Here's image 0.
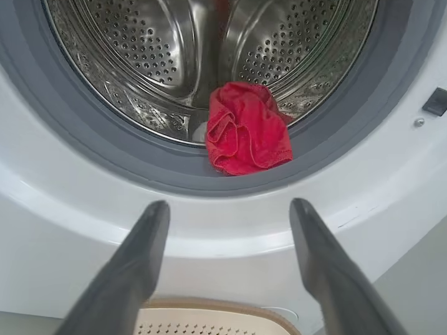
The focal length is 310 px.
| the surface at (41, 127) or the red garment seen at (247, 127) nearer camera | surface at (41, 127) |
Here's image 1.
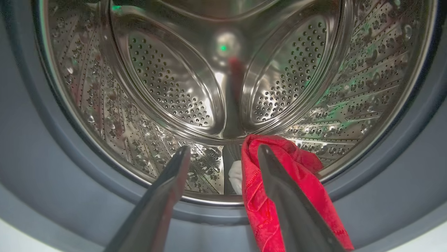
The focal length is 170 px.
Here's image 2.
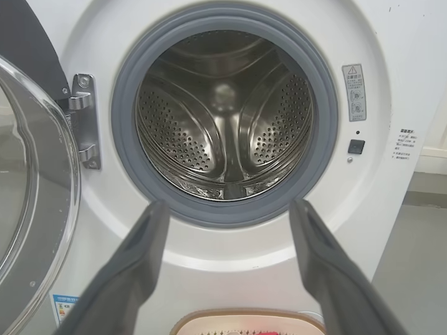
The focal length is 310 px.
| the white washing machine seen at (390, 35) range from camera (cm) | 39.5 |
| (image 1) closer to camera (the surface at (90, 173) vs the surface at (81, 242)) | surface at (81, 242) |
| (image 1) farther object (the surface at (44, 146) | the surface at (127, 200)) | surface at (127, 200) |
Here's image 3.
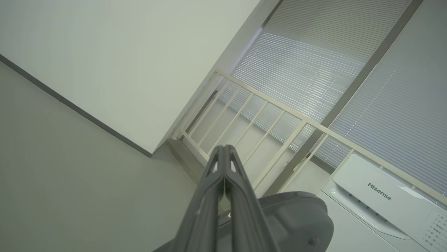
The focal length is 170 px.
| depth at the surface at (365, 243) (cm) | 38.7 |
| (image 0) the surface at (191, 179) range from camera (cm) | 30.9 |
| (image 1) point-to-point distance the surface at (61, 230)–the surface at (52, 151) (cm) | 7.6 |
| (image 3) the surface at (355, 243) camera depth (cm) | 39.7 |
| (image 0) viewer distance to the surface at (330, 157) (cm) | 29.7 |
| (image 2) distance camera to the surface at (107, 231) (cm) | 50.5 |
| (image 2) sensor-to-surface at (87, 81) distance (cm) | 43.2 |
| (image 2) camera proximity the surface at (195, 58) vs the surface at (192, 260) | surface at (192, 260) |
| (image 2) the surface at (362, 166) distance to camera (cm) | 48.0 |
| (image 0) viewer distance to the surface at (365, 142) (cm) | 29.0 |
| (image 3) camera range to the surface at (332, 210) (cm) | 44.1 |
